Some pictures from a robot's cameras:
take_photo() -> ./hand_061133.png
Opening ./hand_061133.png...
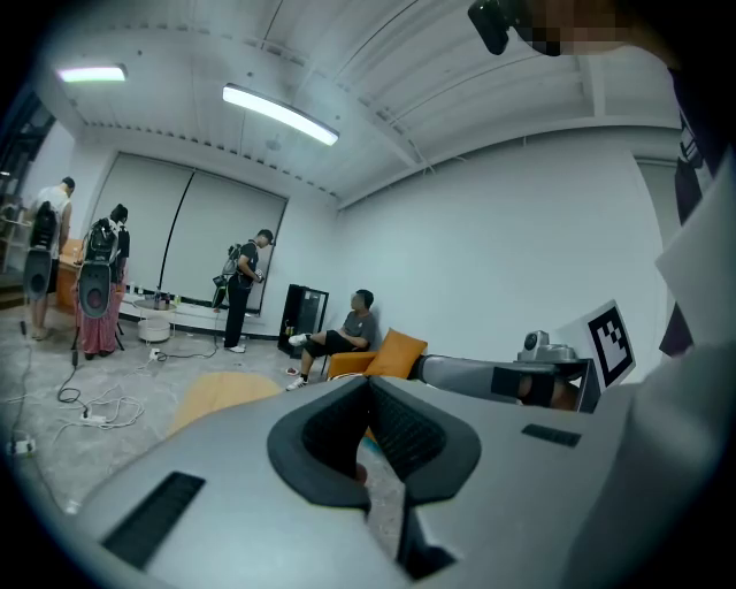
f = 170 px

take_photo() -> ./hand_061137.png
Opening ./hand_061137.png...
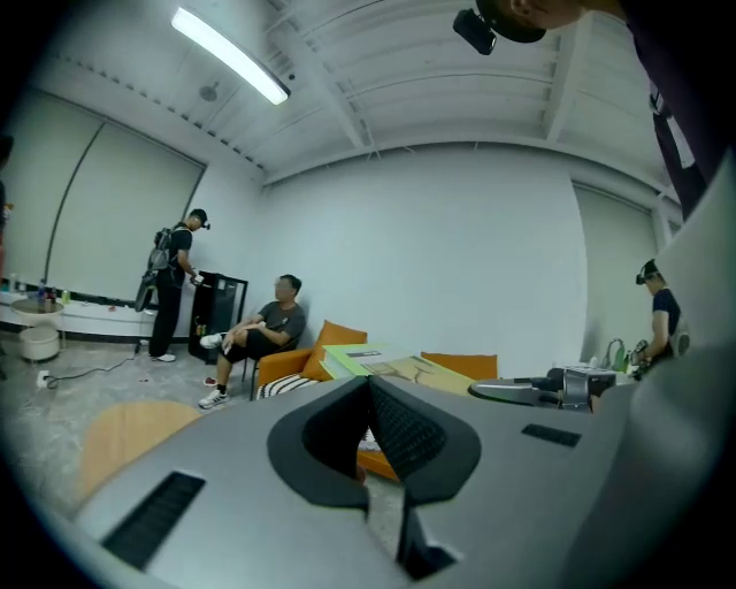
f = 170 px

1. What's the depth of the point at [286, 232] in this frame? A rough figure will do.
Roughly 2.2 m.
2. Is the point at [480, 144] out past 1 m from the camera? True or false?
True.
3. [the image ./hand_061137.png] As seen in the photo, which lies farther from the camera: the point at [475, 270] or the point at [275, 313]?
The point at [275, 313].
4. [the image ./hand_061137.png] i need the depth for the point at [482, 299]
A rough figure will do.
Roughly 1.2 m.
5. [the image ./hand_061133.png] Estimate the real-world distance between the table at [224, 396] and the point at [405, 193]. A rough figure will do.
Roughly 2.7 m.
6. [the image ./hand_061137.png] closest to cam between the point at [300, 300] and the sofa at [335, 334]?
The sofa at [335, 334].
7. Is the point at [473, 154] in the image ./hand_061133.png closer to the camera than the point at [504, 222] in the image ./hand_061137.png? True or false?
False.
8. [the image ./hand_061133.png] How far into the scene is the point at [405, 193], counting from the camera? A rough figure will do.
Roughly 2.2 m.
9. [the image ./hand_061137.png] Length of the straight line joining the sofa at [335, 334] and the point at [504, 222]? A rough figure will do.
Roughly 1.8 m.
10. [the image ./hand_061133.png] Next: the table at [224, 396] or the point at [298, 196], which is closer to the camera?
The table at [224, 396].
